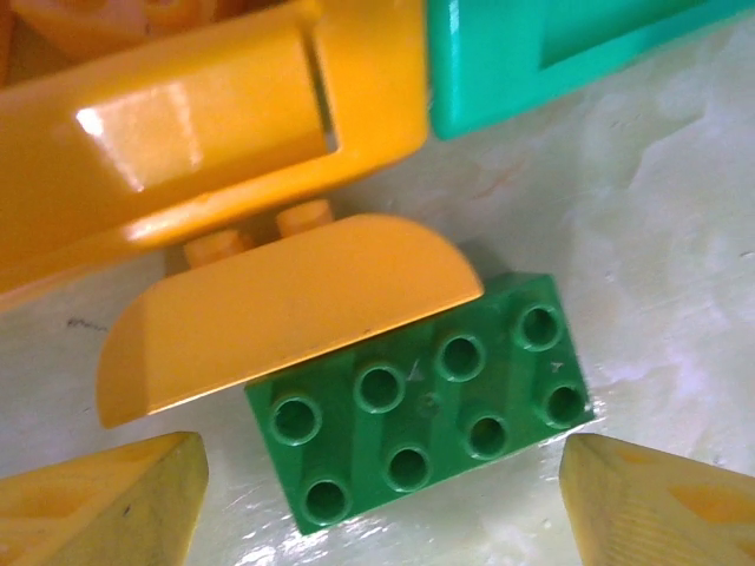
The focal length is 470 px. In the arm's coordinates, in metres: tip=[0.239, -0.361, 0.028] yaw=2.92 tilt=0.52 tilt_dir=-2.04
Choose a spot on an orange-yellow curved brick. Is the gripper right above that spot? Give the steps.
Orange-yellow curved brick: at (284, 313)
Going straight down, the gripper lands at: (382, 427)
Gap right in the picture: about -0.018 m
Gap up in the picture: about 0.026 m
Picture right, in the arm's axes = (cos(yaw), sin(yaw)) = (cos(2.92), sin(2.92)) = (-0.976, 0.220)
Picture up, in the arm's axes = (-sin(yaw), cos(yaw)) = (-0.220, -0.976)
Move = gap right * picture right + gap up * picture up = -0.018 * (-0.976, 0.220) + 0.026 * (-0.220, -0.976) = (0.012, -0.029) m
New position = tip + move = (0.239, -0.361) + (0.012, -0.029) = (0.251, -0.390) m
Distance to move = sqrt(0.012^2 + (-0.029)^2) = 0.031 m
Lined up (within 0.02 m)? 0.031 >= 0.02, so no
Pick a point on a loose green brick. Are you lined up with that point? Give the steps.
Loose green brick: at (431, 407)
Going straight down, the gripper lands at: (382, 427)
Gap right in the picture: about 0.008 m
Gap up in the picture: about 0.007 m
Picture right, in the arm's axes = (cos(yaw), sin(yaw)) = (cos(2.92), sin(2.92)) = (-0.976, 0.220)
Picture up, in the arm's axes = (-sin(yaw), cos(yaw)) = (-0.220, -0.976)
Move = gap right * picture right + gap up * picture up = 0.008 * (-0.976, 0.220) + 0.007 * (-0.220, -0.976) = (-0.009, -0.005) m
New position = tip + move = (0.239, -0.361) + (-0.009, -0.005) = (0.230, -0.366) m
Distance to move = sqrt((-0.009)^2 + (-0.005)^2) = 0.010 m
Lined up (within 0.02 m)? 0.010 < 0.02, so yes
